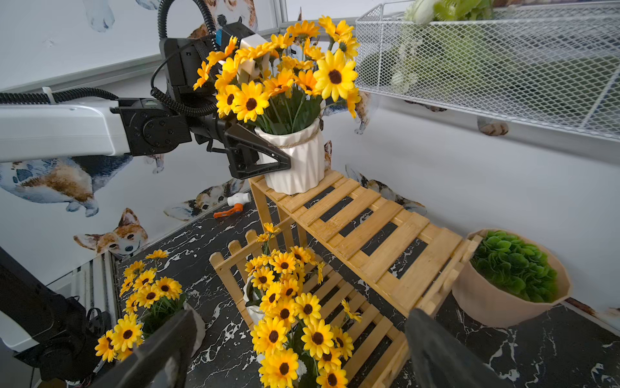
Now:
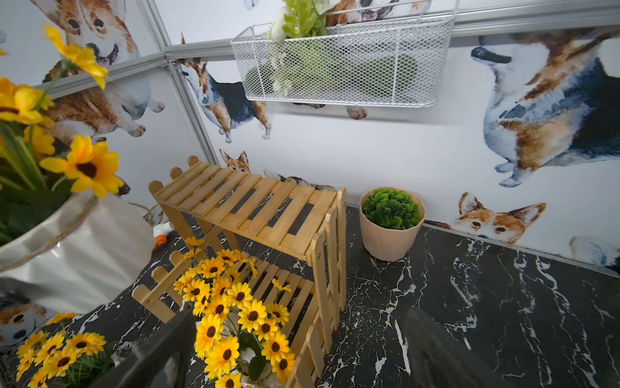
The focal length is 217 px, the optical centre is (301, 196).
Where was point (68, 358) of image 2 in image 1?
[154, 294]
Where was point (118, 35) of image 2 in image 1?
[245, 8]
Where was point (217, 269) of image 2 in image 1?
[288, 266]
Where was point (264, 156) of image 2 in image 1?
[349, 152]
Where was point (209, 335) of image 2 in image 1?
[271, 339]
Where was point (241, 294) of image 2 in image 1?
[309, 307]
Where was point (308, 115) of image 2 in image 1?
[420, 118]
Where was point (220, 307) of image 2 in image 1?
[285, 311]
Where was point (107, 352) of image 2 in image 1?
[181, 299]
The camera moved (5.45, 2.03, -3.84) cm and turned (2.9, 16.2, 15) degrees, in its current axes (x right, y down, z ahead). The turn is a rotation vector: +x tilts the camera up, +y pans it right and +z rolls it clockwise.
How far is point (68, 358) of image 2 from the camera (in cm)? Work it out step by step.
In image 1: (154, 294)
Lens distortion: small, but non-square pixels can throw off triangulation
Depth: about 31.5 cm
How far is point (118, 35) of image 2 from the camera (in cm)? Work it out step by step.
In image 1: (245, 8)
Lens distortion: small, but non-square pixels can throw off triangulation
Depth: about 58.1 cm
